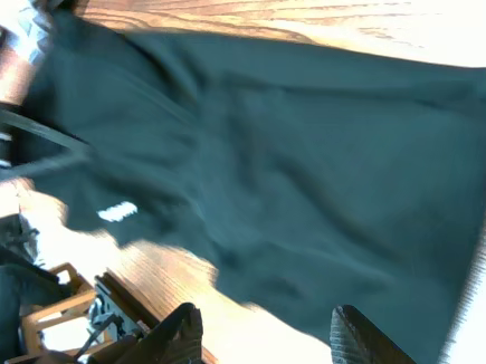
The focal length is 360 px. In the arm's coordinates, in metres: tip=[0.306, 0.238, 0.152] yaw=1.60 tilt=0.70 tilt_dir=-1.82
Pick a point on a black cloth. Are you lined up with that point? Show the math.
Black cloth: at (294, 156)
Where the gripper would land if it went straight down: (435, 198)
Error right in the picture ≈ -0.103 m
Error up in the picture ≈ 0.015 m
Picture right, in the arm's axes = (cos(yaw), sin(yaw)) = (cos(1.60), sin(1.60)) = (-0.029, 1.000)
Picture up, in the arm's axes = (-sin(yaw), cos(yaw)) = (-1.000, -0.029)
Move = error right × picture right + error up × picture up = -0.103 × (-0.029, 1.000) + 0.015 × (-1.000, -0.029) = (-0.012, -0.103) m
New position = tip + move = (0.306, 0.238) + (-0.012, -0.103) = (0.294, 0.135) m
Distance to move = √((-0.012)² + (-0.103)²) = 0.104 m
Lined up (within 0.02 m)? 0.104 ≥ 0.02, so no
